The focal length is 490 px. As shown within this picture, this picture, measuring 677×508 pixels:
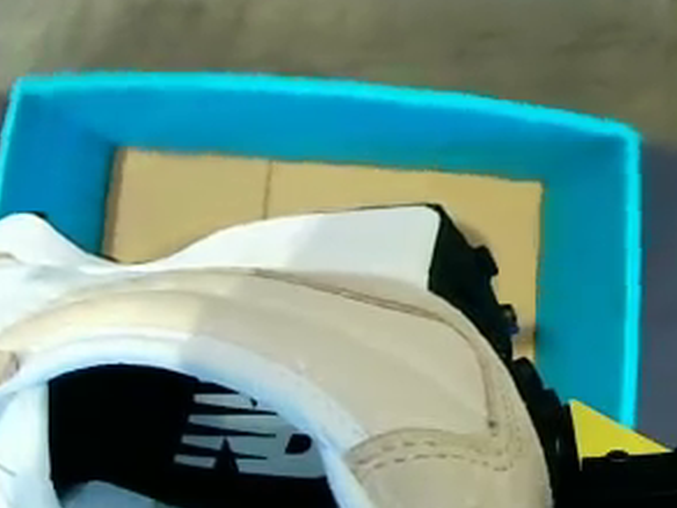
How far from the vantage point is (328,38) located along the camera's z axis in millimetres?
1178

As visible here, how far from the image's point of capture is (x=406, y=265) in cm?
11.4

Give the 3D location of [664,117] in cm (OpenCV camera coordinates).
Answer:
(89.4, -39.5, 111.2)

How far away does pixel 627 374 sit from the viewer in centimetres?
21.4

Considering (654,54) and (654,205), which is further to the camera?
(654,54)

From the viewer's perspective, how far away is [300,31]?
1183 mm

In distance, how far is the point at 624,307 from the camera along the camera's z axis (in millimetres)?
217

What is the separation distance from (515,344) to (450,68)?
3.201ft

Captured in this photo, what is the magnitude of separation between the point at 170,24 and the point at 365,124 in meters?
1.205

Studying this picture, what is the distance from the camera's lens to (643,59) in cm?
112.5

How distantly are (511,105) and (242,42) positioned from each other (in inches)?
44.59

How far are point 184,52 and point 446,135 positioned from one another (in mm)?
1151

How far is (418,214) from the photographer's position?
12.7cm

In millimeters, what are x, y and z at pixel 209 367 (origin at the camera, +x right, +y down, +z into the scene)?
(-24, 20, 84)

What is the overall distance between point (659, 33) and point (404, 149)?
1347 millimetres

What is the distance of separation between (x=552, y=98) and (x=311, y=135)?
3.462 feet

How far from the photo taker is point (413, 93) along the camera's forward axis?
22.7cm

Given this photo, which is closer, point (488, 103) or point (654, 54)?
point (488, 103)

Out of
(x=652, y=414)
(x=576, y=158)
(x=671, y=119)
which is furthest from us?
(x=671, y=119)

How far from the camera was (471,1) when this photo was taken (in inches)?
45.60

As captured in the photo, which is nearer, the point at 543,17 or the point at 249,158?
the point at 249,158

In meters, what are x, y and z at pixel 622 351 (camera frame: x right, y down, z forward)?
(0.142, 0.053, 0.217)

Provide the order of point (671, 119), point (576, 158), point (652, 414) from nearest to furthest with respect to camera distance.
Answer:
point (576, 158)
point (652, 414)
point (671, 119)
